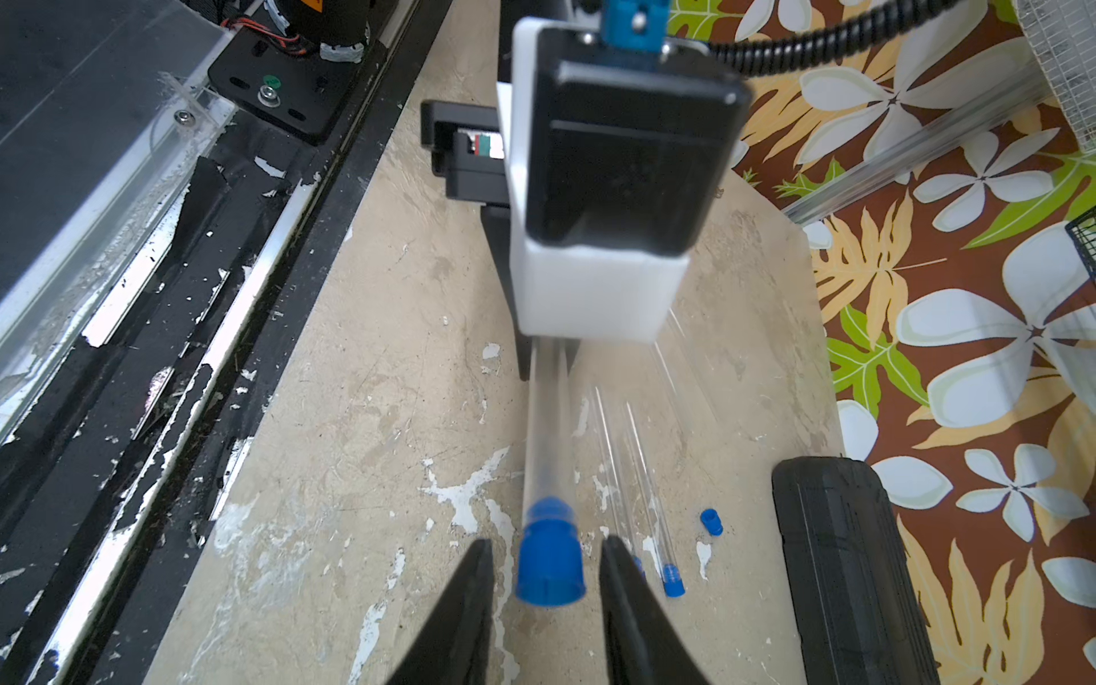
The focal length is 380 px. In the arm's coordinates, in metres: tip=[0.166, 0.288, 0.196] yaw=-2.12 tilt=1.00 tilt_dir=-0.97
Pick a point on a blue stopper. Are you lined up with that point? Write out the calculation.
Blue stopper: at (549, 555)
Going straight down, the gripper lands at: (548, 560)
Error right in the image ≈ -0.002 m
Error up in the image ≈ 0.001 m
Image right, in the arm's axes = (cos(yaw), sin(yaw)) = (cos(-2.12), sin(-2.12)) = (-0.522, -0.853)
Image up, in the arm's axes = (-sin(yaw), cos(yaw)) = (0.853, -0.522)
Move = error right × image right + error up × image up = -0.002 × (-0.522, -0.853) + 0.001 × (0.853, -0.522) = (0.002, 0.001) m
New position = tip + move = (0.166, 0.288) + (0.002, 0.001) = (0.168, 0.289) m
Distance to move = √(0.002² + 0.001²) = 0.002 m
Lined up (within 0.02 m)? 0.002 < 0.02, so yes
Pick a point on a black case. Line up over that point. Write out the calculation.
Black case: at (858, 612)
Going straight down, the gripper lands at: (548, 560)
Error right in the image ≈ 0.424 m
Error up in the image ≈ -0.062 m
Image right, in the arm's axes = (cos(yaw), sin(yaw)) = (cos(-2.12), sin(-2.12)) = (-0.522, -0.853)
Image up, in the arm's axes = (-sin(yaw), cos(yaw)) = (0.853, -0.522)
Move = error right × image right + error up × image up = 0.424 × (-0.522, -0.853) + (-0.062) × (0.853, -0.522) = (-0.274, -0.329) m
New position = tip + move = (0.166, 0.288) + (-0.274, -0.329) = (-0.108, -0.041) m
Distance to move = √((-0.274)² + (-0.329)²) = 0.428 m
Lined up before the move (within 0.02 m)? 0.428 ≥ 0.02, so no
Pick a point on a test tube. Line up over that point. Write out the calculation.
Test tube: at (652, 505)
Going straight down, the gripper lands at: (548, 560)
Error right in the image ≈ 0.228 m
Error up in the image ≈ 0.022 m
Image right, in the arm's axes = (cos(yaw), sin(yaw)) = (cos(-2.12), sin(-2.12)) = (-0.522, -0.853)
Image up, in the arm's axes = (-sin(yaw), cos(yaw)) = (0.853, -0.522)
Move = error right × image right + error up × image up = 0.228 × (-0.522, -0.853) + 0.022 × (0.853, -0.522) = (-0.100, -0.206) m
New position = tip + move = (0.166, 0.288) + (-0.100, -0.206) = (0.066, 0.082) m
Distance to move = √((-0.100)² + (-0.206)²) = 0.229 m
Lined up before the move (within 0.02 m)? 0.229 ≥ 0.02, so no
